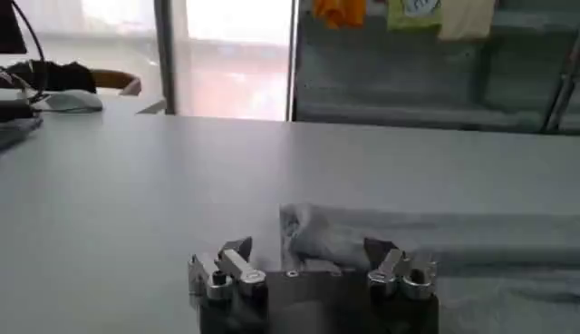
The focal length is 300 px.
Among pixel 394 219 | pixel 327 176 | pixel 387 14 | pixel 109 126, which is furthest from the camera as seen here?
pixel 387 14

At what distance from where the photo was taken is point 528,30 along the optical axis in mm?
1142

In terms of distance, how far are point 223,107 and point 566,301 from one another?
1.711 metres

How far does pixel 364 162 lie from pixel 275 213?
0.193 meters

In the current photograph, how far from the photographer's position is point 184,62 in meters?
1.674

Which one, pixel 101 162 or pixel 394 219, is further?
pixel 101 162

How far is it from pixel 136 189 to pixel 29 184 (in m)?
0.119

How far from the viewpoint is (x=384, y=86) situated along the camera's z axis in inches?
58.77

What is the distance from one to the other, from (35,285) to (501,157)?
616 mm

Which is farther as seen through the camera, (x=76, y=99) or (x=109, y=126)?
(x=76, y=99)

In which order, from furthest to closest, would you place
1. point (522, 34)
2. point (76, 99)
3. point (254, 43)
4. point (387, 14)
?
1. point (254, 43)
2. point (522, 34)
3. point (387, 14)
4. point (76, 99)

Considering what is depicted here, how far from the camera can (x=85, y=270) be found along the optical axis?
22.4 cm

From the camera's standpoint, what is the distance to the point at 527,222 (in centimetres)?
30.3

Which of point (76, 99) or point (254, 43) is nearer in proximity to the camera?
point (76, 99)

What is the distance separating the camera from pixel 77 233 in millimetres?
262

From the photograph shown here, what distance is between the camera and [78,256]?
23.6cm

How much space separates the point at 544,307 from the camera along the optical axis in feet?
0.700

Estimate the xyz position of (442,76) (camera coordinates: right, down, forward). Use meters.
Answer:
(0.772, -0.454, 1.486)

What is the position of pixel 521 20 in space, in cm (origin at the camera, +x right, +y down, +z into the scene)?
(85.2, -53.6, 108.5)

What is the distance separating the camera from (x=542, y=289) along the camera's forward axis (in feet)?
0.739

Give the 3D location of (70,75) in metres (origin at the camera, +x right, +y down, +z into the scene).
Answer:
(-1.073, -0.451, 1.458)

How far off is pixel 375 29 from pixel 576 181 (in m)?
1.170

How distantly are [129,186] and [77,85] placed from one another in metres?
1.488
